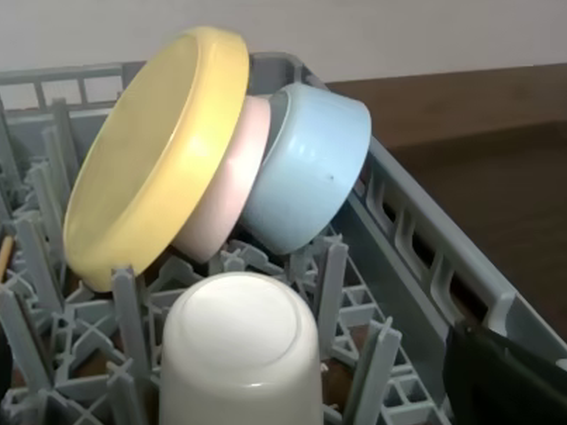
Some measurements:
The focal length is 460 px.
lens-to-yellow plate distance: 23 cm
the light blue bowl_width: 5 cm
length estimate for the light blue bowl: 10 cm
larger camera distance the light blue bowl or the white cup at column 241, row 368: the light blue bowl
